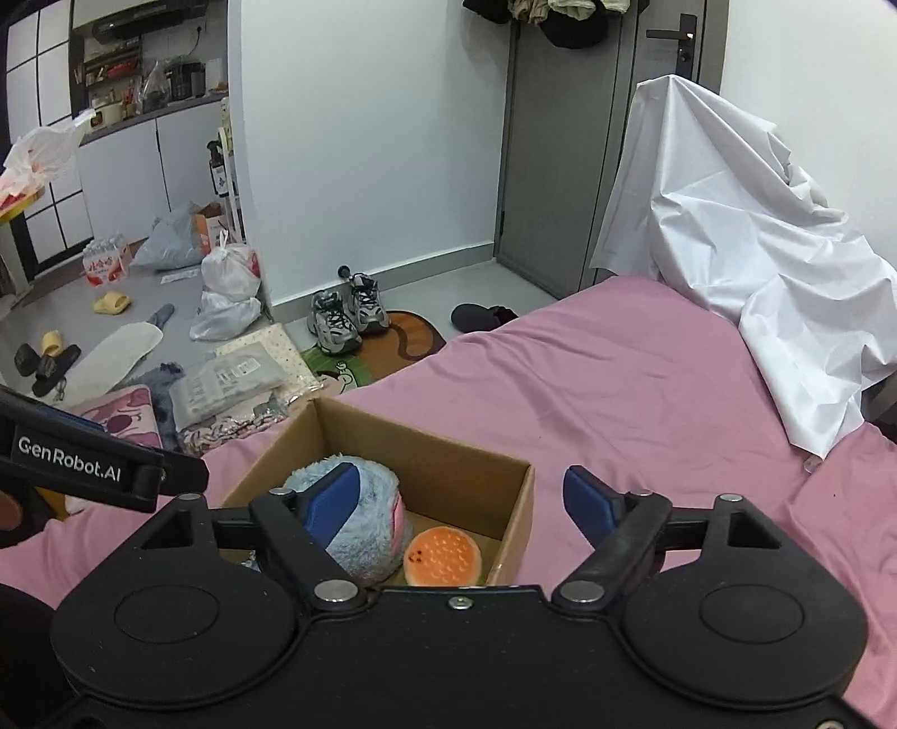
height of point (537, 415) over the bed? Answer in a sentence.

Its height is 0.0 cm.

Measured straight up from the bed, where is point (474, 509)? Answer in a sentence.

It's 3.3 cm up.

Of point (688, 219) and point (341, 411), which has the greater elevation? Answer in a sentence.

Point (688, 219) is higher.

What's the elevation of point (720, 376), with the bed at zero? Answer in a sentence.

It's 0.0 cm up.

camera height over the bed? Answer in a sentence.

The camera is at 27.1 cm.

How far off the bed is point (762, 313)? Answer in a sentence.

Its height is 3.0 cm.

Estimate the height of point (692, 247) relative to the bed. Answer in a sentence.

Its height is 6.7 cm.

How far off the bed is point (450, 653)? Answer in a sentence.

Its height is 21.4 cm.

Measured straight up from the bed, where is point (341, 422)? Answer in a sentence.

Its height is 7.0 cm.

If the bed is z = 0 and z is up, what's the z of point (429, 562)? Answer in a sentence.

It's 3.3 cm up.

